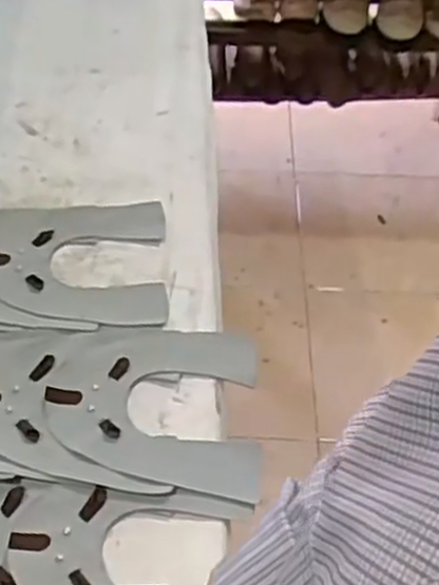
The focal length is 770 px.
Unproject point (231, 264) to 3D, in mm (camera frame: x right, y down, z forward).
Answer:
(26, -61, 1841)

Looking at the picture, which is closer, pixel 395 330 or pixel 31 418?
pixel 31 418

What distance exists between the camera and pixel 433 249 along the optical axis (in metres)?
1.891

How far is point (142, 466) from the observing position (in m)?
0.534

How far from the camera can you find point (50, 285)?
65.7cm

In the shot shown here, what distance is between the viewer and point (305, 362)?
1606 millimetres

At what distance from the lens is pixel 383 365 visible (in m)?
1.634

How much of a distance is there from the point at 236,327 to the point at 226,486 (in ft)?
3.725

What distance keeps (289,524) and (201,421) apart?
20.7cm

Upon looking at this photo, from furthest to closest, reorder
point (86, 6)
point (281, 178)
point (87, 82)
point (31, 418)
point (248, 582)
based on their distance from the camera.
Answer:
point (281, 178)
point (86, 6)
point (87, 82)
point (31, 418)
point (248, 582)

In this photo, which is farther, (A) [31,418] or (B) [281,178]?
(B) [281,178]

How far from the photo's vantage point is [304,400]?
1524mm

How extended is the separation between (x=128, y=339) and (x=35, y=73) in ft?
1.276

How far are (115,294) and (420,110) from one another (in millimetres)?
1630

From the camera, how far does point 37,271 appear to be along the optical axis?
0.666m

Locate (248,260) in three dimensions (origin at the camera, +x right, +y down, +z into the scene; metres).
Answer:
(0.066, -0.069, 1.849)

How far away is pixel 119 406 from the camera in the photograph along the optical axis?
574mm

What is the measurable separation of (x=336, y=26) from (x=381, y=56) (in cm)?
11.8

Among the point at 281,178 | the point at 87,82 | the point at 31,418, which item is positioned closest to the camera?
the point at 31,418

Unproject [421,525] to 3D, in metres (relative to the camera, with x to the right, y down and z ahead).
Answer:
(0.056, 0.064, 0.210)

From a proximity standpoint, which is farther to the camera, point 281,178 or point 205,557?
point 281,178

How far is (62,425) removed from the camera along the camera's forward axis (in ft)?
1.835

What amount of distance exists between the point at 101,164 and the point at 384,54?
1.098 m
